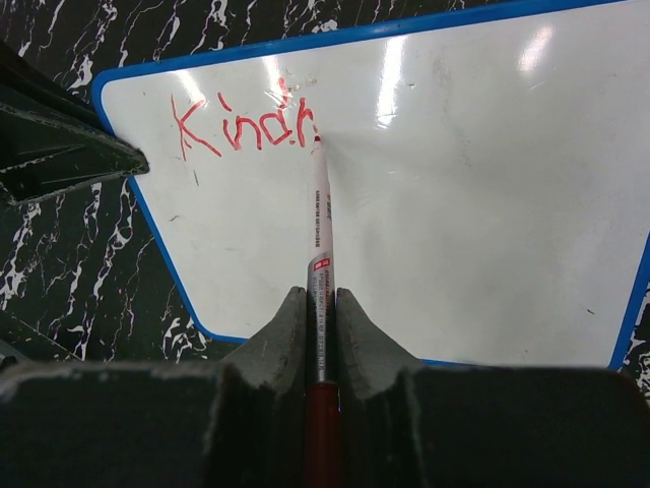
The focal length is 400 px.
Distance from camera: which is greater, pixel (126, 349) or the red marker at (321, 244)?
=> Pixel (126, 349)
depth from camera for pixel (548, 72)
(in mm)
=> ~172 millimetres
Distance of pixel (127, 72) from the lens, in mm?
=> ~224 millimetres
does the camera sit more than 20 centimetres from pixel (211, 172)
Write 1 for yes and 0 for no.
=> 1
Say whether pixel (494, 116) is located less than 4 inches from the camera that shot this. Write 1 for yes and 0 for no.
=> 0
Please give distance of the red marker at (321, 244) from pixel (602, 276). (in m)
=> ~0.165 metres
